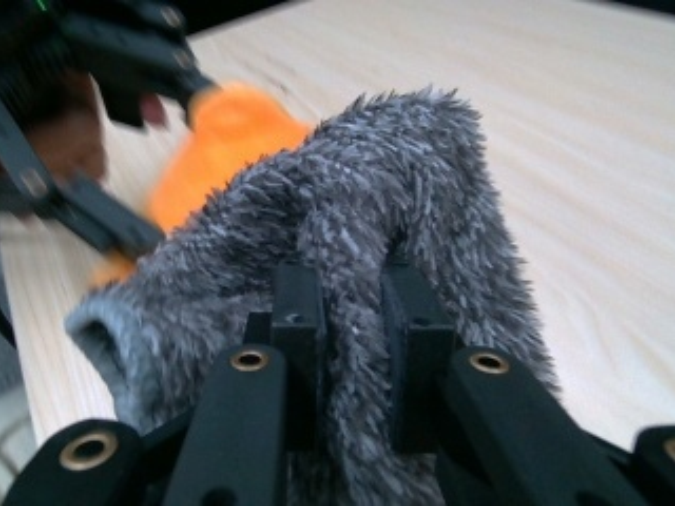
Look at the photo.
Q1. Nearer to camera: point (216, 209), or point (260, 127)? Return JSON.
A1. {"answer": "point (216, 209)"}

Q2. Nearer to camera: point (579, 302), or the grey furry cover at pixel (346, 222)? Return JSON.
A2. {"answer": "grey furry cover at pixel (346, 222)"}

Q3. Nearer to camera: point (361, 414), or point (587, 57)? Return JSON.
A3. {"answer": "point (361, 414)"}

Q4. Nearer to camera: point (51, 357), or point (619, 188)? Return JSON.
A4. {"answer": "point (51, 357)"}

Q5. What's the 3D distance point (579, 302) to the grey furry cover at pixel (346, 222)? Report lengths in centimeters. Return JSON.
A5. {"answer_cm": 19.1}

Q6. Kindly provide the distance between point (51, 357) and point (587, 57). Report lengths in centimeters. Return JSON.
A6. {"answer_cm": 47.3}

